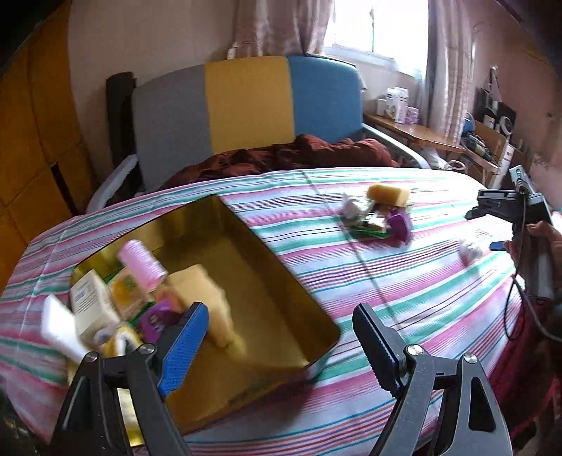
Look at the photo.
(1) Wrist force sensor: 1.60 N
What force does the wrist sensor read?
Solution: 1.60 N
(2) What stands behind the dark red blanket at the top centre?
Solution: a padded headboard
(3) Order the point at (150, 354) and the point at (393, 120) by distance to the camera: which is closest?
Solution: I'd say the point at (150, 354).
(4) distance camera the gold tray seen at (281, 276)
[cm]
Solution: I'd say 23.2 centimetres.
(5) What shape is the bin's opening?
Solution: rectangular with rounded corners
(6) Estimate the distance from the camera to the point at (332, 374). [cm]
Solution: It's 17.7 centimetres away.
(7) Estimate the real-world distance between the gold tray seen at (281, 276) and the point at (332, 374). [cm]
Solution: ~11.7 centimetres
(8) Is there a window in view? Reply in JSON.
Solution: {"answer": "yes"}
